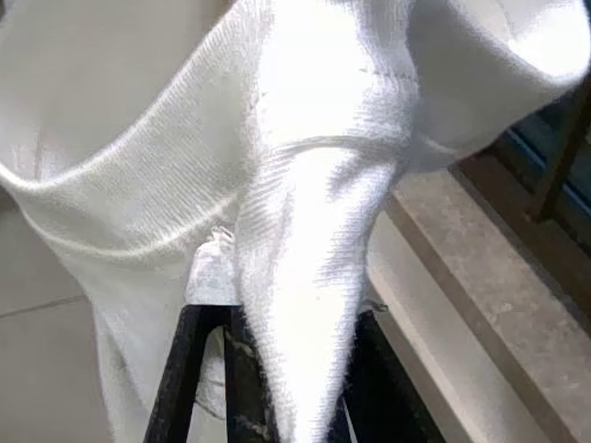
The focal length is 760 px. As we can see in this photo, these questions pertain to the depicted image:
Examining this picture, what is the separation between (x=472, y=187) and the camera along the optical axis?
104.0cm

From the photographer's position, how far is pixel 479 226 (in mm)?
994

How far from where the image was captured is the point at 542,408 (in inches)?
32.12

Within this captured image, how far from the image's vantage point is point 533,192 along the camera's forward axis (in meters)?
0.978

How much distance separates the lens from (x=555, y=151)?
0.919 metres

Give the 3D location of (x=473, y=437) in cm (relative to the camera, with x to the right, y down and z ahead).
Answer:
(22.4, 27.6, 99.2)

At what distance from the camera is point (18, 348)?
1170 mm

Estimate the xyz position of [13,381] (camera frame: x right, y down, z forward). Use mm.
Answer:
(-432, 243, 1120)

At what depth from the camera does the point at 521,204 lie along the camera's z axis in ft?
3.231

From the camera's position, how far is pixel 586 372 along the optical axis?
2.709 ft

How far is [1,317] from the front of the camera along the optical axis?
1217 millimetres
